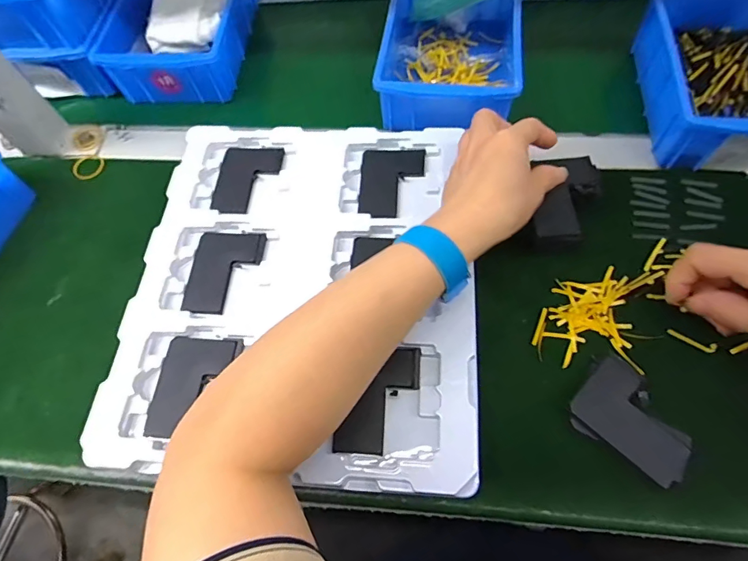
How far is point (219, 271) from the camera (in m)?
0.381
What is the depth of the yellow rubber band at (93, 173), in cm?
46.7
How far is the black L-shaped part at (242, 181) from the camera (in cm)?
42.6
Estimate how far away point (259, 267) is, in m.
0.357
